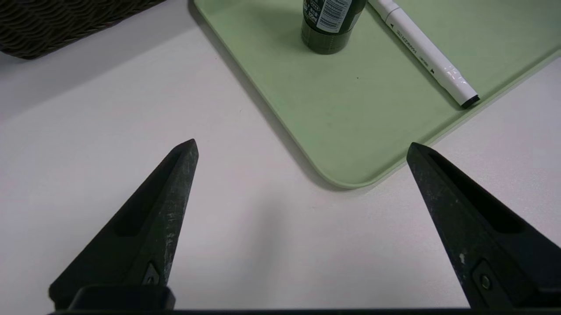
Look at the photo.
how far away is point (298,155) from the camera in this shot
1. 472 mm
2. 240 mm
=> 2.
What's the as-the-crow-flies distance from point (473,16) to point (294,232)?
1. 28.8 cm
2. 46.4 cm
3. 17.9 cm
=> 1.
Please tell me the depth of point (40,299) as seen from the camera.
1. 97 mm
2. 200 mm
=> 2.
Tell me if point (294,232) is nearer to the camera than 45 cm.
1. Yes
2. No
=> 1.
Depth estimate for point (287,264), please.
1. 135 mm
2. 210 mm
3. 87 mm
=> 2.
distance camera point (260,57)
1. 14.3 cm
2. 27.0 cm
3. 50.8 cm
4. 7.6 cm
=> 2.
